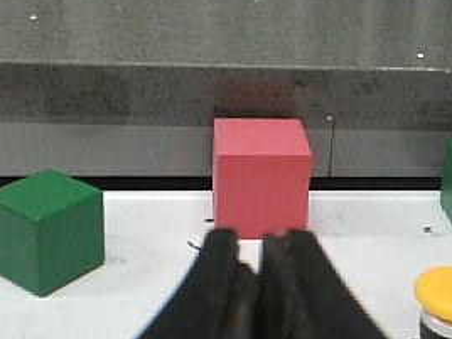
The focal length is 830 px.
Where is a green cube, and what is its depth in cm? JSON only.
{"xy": [44, 218], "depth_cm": 44.9}
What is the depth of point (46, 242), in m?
0.454
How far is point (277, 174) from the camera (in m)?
0.515
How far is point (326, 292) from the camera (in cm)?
10.0
